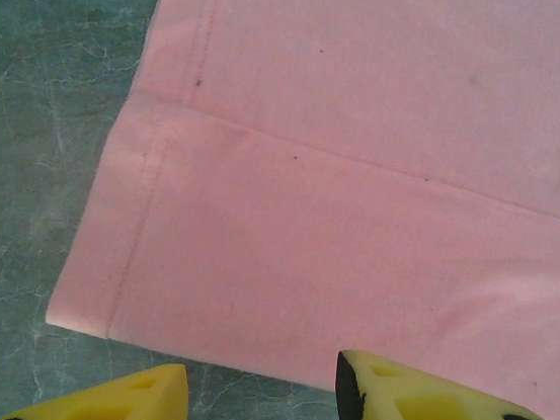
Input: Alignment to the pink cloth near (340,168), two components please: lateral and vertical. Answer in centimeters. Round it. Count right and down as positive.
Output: [+3, -2]
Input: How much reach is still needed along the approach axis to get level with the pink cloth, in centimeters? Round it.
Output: 9
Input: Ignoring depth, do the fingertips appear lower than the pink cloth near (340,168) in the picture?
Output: yes
